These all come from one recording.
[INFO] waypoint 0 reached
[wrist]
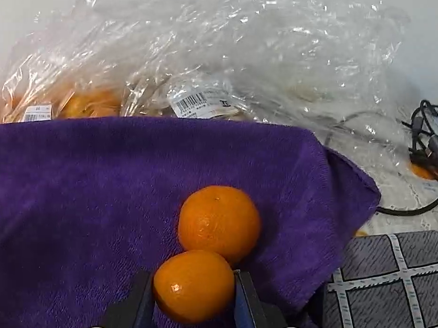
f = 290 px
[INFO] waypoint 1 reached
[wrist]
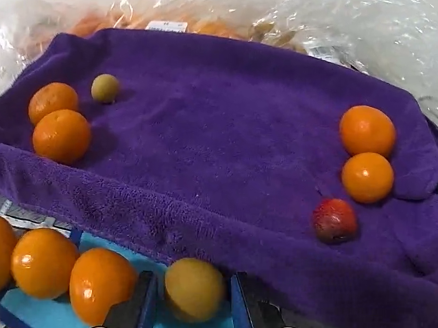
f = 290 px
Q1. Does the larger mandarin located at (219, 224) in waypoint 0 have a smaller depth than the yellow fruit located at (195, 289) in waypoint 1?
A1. No.

